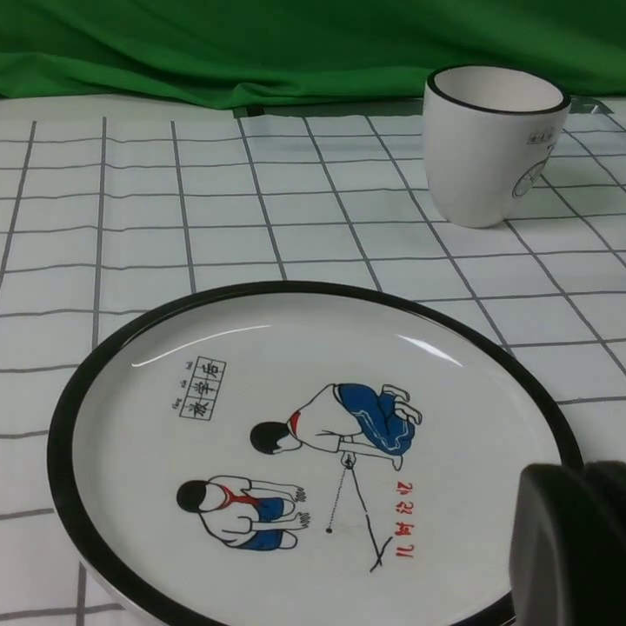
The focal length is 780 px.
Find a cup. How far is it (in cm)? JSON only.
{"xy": [499, 133], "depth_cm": 41.4}
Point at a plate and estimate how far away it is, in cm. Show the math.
Position in the image: (297, 436)
Endpoints: (48, 453), (578, 453)
Span in the image = 578 - 48 = 530 px
Real span ≈ 19.0 cm
Distance = focal length × real span / span in the image = 780 × 19.0 / 530 = 28.0 cm
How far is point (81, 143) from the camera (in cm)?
53.6
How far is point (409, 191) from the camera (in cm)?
50.3
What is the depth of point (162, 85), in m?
0.604
